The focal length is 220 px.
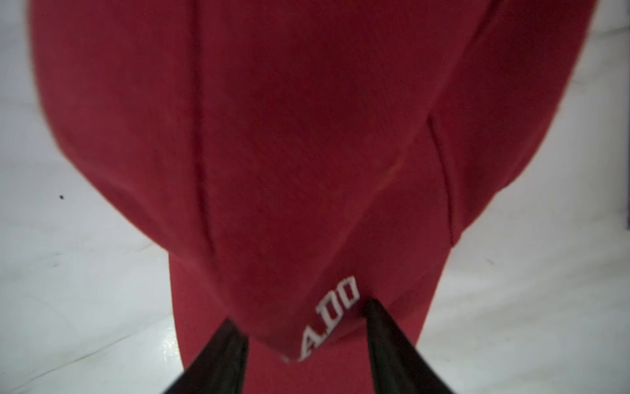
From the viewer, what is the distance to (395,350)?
6.7 centimetres

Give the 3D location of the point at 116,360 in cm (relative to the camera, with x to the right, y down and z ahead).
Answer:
(-13.4, 11.3, 15.5)

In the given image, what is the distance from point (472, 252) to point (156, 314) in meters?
0.214

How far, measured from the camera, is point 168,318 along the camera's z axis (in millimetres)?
153

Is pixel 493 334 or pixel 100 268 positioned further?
pixel 100 268

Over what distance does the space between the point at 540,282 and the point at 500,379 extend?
59mm

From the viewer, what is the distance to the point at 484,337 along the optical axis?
134 mm

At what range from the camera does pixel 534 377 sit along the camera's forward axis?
0.426ft

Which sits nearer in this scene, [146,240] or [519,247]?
[519,247]

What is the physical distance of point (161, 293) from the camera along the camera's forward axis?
0.154 m

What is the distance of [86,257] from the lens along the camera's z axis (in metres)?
0.160

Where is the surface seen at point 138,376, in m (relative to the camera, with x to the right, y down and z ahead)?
(-0.117, 0.122, 0.153)

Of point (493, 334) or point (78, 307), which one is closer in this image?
point (493, 334)

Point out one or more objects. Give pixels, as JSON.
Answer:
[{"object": "red cap", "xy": [289, 136]}]

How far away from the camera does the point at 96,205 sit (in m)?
0.161

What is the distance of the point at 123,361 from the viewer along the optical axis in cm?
15.4

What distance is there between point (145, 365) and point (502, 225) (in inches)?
9.90

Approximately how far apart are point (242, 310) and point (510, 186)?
0.165 meters
